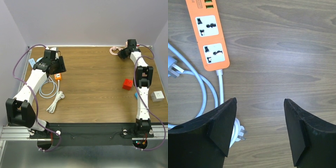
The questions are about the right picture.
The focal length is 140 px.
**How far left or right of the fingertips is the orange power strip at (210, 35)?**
Left 94 millimetres

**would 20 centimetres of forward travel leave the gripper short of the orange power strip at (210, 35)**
No

